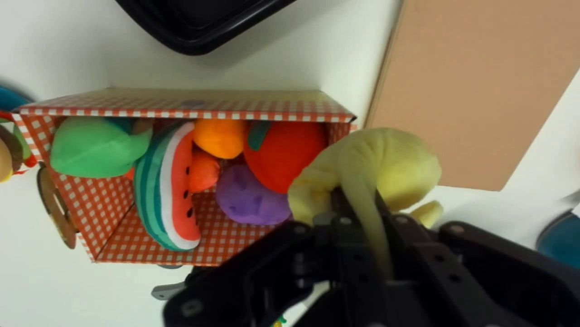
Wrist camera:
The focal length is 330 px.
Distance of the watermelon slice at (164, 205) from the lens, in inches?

11.7in

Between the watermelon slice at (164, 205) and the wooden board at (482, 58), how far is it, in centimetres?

31.5cm

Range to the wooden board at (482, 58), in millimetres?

300mm

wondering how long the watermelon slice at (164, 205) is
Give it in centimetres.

11.8cm

